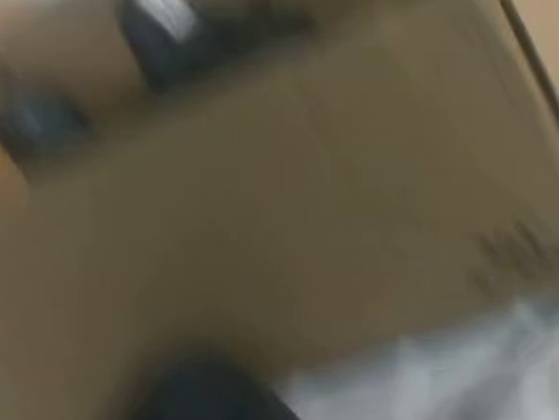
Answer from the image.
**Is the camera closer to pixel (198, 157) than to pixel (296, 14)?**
yes

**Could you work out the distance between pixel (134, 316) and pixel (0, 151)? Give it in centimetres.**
about 19.7 centimeters

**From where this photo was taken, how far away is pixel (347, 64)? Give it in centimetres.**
about 38.2 centimeters

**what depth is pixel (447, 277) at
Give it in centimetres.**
about 43.0 centimeters

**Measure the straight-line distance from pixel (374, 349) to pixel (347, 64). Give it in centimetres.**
about 12.7 centimeters

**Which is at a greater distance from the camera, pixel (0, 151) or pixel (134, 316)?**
pixel (0, 151)

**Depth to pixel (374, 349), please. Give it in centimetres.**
about 45.6 centimeters

